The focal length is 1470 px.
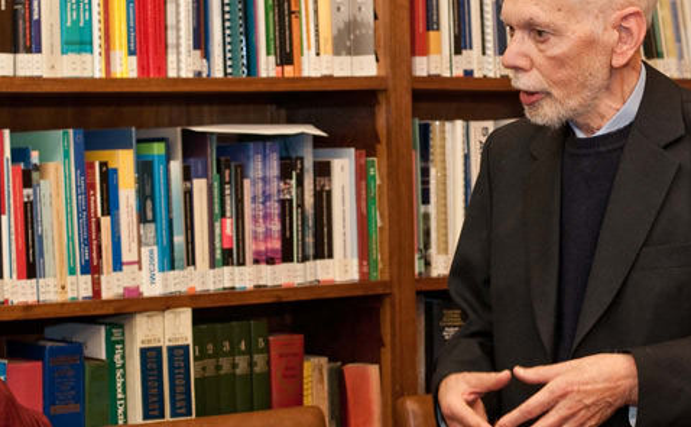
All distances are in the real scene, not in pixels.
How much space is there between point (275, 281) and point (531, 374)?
1270 mm

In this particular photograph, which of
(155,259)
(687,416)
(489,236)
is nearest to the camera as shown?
(687,416)

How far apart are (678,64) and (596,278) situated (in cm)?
170

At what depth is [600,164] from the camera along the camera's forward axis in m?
2.24

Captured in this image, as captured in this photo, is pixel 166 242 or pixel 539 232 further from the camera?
pixel 166 242

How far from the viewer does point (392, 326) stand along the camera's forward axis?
10.9 feet

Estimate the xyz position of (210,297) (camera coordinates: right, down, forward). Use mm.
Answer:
(-286, 178, 3132)

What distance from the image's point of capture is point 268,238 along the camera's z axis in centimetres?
324

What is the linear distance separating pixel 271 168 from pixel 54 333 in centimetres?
59

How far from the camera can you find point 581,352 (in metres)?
2.15

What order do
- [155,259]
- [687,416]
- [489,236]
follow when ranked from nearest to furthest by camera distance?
[687,416] < [489,236] < [155,259]

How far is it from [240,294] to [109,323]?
0.28m

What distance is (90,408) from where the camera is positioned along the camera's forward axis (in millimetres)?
3059

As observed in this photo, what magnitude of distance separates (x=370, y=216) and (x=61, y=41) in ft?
2.62

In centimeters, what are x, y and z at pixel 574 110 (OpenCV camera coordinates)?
(35, -16, 223)

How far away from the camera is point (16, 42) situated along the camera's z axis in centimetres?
294

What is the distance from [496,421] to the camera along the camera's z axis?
2.27 meters

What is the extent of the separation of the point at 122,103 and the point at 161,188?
357mm

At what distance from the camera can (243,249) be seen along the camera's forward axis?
3216 mm

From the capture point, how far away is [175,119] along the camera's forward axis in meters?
3.47

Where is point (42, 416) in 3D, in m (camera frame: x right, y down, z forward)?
(-0.56, 0.37, 2.75)

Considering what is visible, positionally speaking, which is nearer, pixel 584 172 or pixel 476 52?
pixel 584 172

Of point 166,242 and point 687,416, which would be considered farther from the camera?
point 166,242
